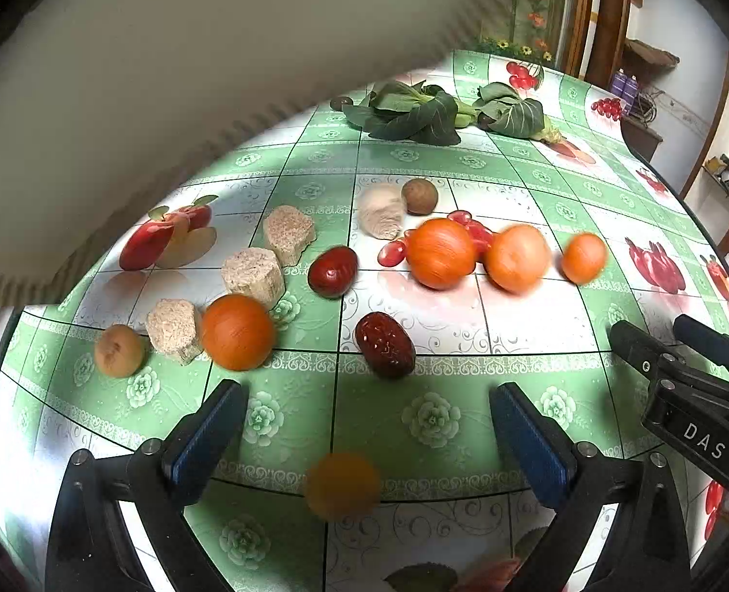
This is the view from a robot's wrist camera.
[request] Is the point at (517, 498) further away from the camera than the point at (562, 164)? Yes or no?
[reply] No.
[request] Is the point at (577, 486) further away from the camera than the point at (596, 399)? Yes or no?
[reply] No.
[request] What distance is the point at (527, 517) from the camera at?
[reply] 7.8 cm.
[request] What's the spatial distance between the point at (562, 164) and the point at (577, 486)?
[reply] 31.7 cm.
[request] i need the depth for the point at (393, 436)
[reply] 10.4 cm.
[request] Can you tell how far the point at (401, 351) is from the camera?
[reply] 11.1 cm.
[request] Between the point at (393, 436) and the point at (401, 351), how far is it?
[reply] 3.3 cm.
